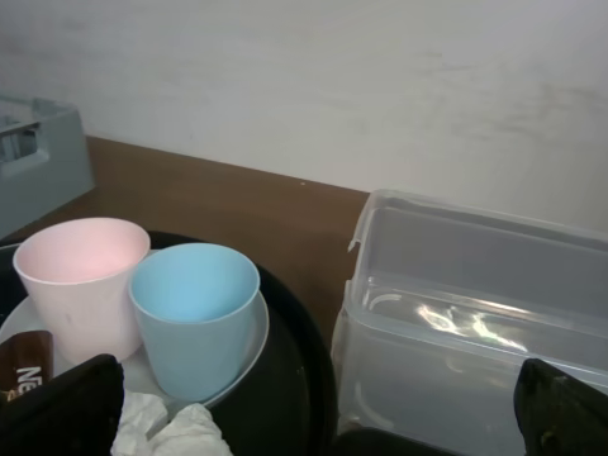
Query: Which one is closer up, the spot at pixel (236, 90) or the spot at pixel (431, 323)?
Result: spot at pixel (431, 323)
Query: What's the distance to the tub at (523, 329) from the camera position (centimetres)? Digits only.
Result: 38.6
Query: Measure how far the spot at pixel (431, 323) and the tub at (523, 329) are from each other. Use centimetres. Digits only.
Result: 9.3
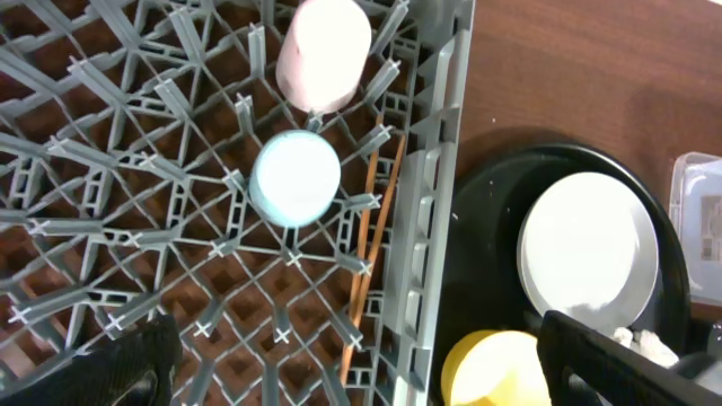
Query: Which one is closer up, the chopsticks at (378, 240) or the pink cup at (325, 46)?
Result: pink cup
Query: What's the distance to the spot at pixel (47, 124) from the camera position (centimetres)? Digits only.
Result: 30.5
Query: Measure how far the chopsticks at (378, 240) and the blue cup at (296, 178) are from each other. Use centimetres. Digits only.
Result: 12.9
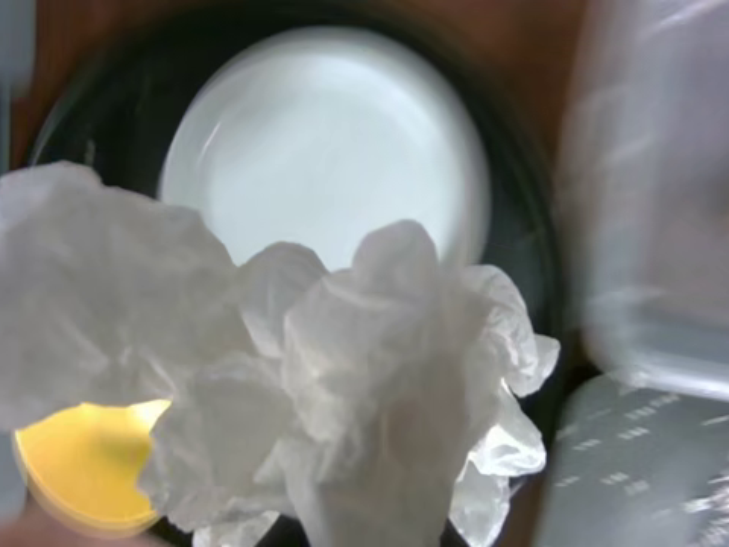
Query: Which one is closer up, the spot at pixel (249, 243) or the spot at pixel (544, 41)?
Result: spot at pixel (544, 41)
Query: What's the distance to the spot at pixel (37, 82) from the camera position (centimetres)? Digits only.
Result: 31.4
Query: Measure how far the spot at pixel (544, 41) and the spot at pixel (249, 243) are from each other. Use centimetres. Digits only.
Result: 19.8
